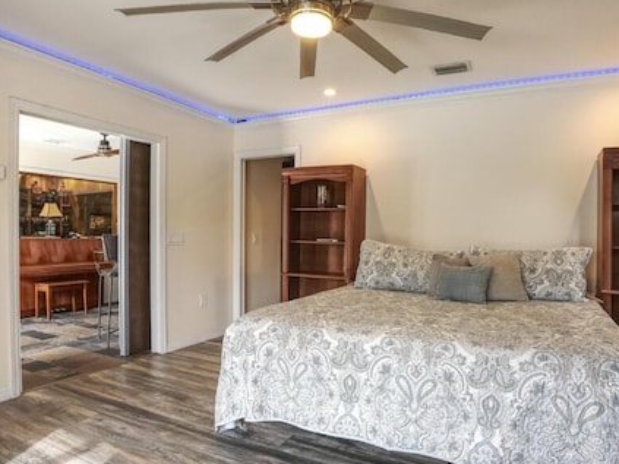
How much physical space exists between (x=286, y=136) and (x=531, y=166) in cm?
257

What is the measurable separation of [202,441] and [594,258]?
3207 mm

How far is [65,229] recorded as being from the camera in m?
7.09

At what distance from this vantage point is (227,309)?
16.3ft

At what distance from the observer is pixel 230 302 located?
5.01m

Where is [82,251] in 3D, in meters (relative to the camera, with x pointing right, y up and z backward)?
(-3.49, -0.31, -6.68)

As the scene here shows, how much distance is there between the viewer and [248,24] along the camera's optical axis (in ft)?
8.93

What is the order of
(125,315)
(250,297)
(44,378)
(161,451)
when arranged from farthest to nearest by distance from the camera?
(250,297) > (125,315) > (44,378) > (161,451)

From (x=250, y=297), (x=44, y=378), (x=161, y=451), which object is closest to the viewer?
(x=161, y=451)

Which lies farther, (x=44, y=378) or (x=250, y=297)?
(x=250, y=297)

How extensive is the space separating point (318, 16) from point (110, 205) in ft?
21.6

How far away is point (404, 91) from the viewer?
3.90m

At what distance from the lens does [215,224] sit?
479cm

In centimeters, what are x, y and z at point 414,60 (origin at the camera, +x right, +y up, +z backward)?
(82, 132, -319)

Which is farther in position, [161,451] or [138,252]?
[138,252]

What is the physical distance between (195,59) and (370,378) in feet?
8.84

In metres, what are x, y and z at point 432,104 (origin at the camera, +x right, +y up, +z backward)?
(1.18, 1.21, -3.92)

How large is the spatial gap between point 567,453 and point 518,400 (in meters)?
0.27

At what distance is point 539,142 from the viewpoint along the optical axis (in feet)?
11.4

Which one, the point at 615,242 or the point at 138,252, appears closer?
the point at 615,242

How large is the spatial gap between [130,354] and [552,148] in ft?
14.2

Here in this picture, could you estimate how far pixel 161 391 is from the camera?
3.17m

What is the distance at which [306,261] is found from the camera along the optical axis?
15.1ft
